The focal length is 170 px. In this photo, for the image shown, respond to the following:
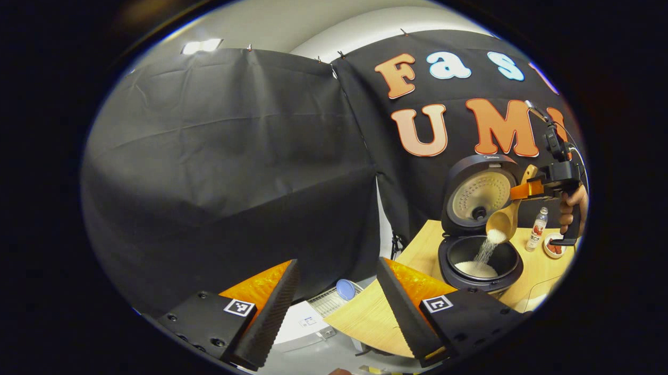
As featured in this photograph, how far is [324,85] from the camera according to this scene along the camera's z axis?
952mm

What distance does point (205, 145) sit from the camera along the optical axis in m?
0.463

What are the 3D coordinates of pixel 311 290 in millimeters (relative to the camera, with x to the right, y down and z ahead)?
(-167, 868, 1036)

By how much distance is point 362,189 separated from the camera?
107.2cm

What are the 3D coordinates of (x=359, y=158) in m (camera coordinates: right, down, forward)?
(0.165, -0.211, 1.073)

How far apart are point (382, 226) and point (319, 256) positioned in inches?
25.18

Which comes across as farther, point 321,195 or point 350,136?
point 350,136

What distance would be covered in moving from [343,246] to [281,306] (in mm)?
1052

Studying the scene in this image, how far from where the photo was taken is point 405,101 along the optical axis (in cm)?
80.8

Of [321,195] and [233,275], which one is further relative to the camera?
[321,195]

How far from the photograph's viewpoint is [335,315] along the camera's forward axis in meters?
0.351

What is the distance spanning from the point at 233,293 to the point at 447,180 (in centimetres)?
42.2

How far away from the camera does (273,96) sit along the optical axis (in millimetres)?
673

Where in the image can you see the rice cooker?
[480, 258]

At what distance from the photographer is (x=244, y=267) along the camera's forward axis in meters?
0.568

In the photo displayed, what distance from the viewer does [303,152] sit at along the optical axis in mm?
773

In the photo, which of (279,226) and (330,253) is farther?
(330,253)

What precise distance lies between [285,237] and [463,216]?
0.687 metres
